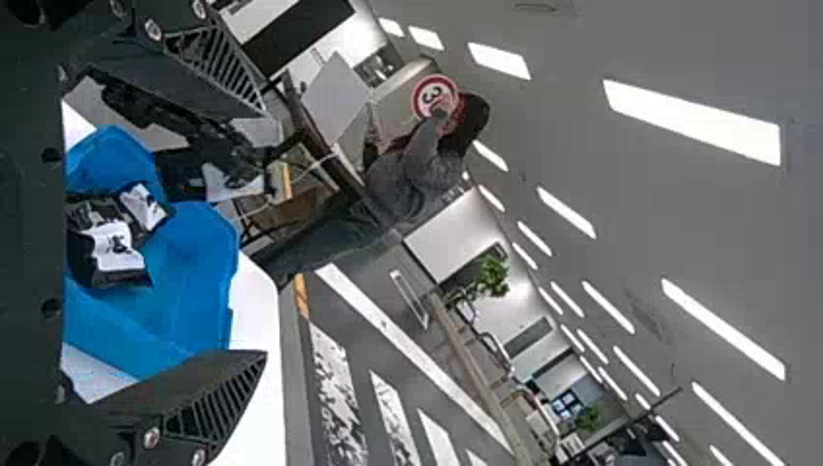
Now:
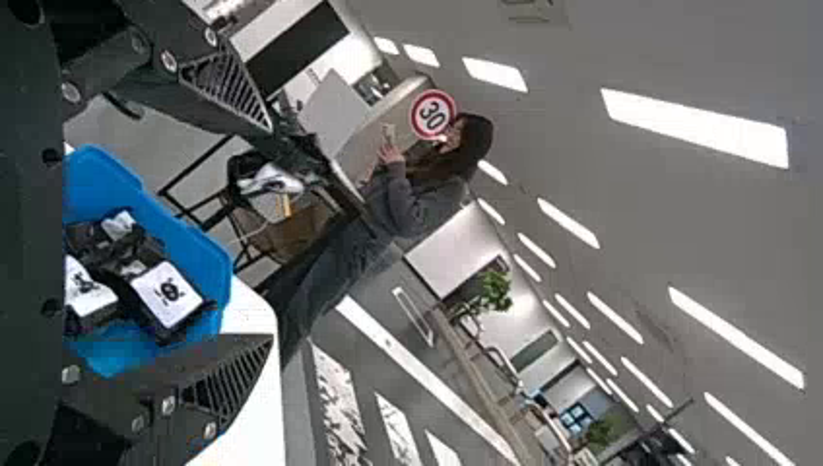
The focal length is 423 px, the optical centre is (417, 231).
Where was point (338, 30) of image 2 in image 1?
[344, 9]
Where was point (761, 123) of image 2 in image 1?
[755, 120]
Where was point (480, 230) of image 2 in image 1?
[479, 216]
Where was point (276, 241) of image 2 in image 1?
[277, 221]
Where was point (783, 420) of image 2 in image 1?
[764, 411]
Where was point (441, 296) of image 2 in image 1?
[438, 280]
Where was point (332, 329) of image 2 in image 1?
[330, 308]
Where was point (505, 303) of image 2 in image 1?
[502, 290]
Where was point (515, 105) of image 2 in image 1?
[518, 93]
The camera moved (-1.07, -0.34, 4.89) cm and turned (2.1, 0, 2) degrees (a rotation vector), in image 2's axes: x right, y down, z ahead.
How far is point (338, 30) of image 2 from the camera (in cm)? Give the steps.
Same point in image 1: (344, 9)
Lens distortion: small
With the camera's turn undone = (344, 9) rotated by (-2.1, 0, -2) degrees = (338, 31)
Disparity in y = 31 − 30 = 1 px, too small to triangulate
Depth ≈ 658.1 cm
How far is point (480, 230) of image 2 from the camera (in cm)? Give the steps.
Same point in image 1: (479, 216)
Lens distortion: small
With the camera's turn undone = (479, 216) rotated by (-2.1, 0, -2) degrees = (479, 229)
Disparity in x = 479 − 480 = -1 px, too small to triangulate
Depth ≈ 822.8 cm
